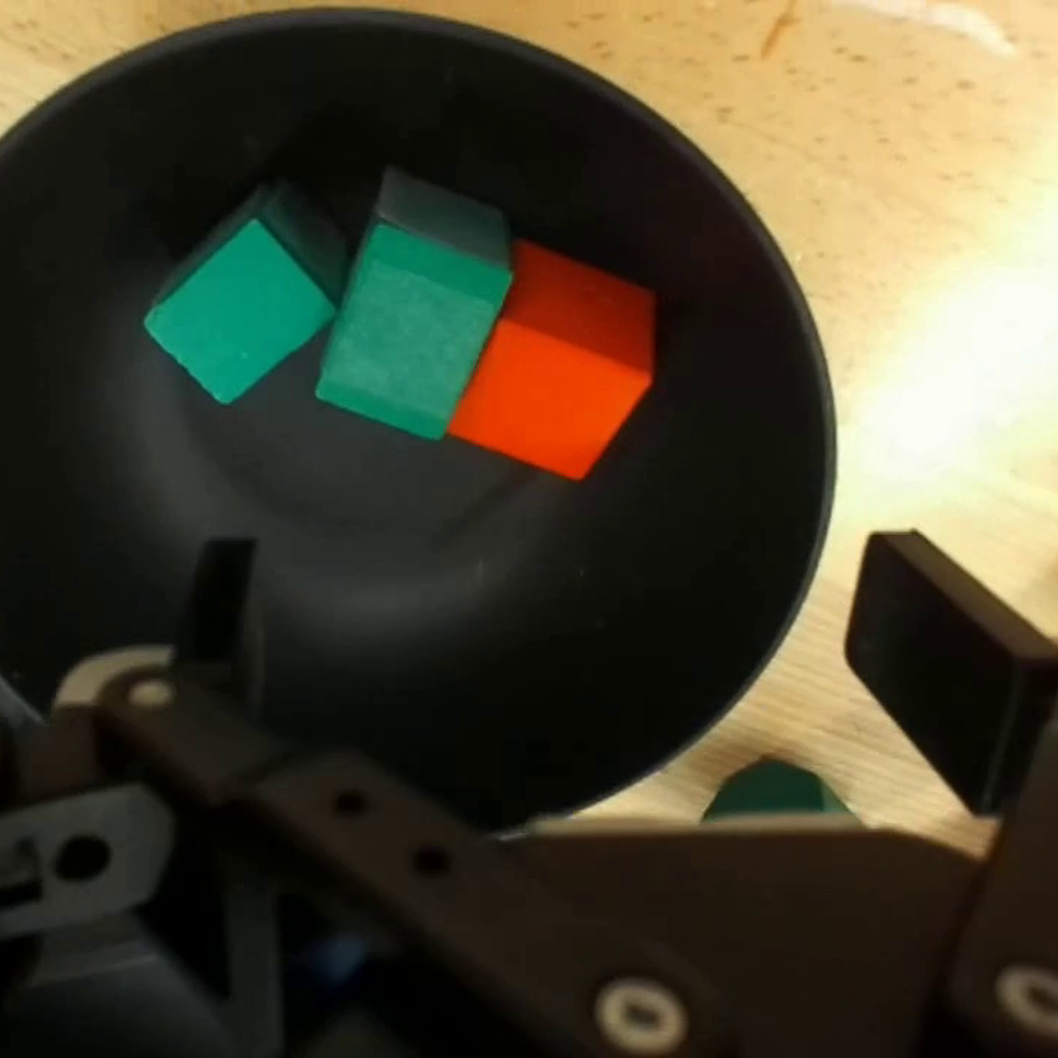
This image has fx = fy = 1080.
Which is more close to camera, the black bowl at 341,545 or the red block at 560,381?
The red block is nearer.
